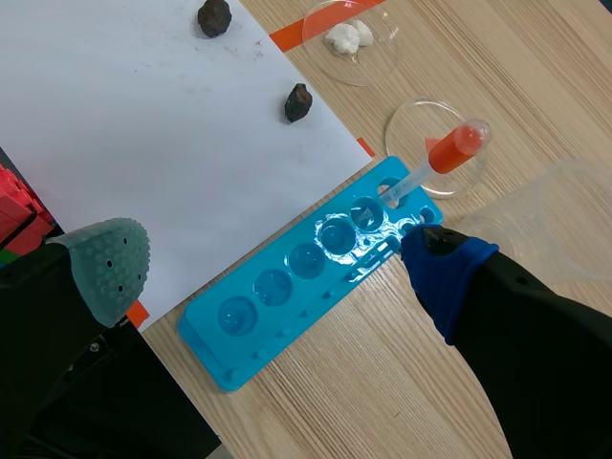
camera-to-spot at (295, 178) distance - 28.6 cm
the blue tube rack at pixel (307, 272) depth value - 25.3 cm
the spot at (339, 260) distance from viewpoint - 25.7 cm
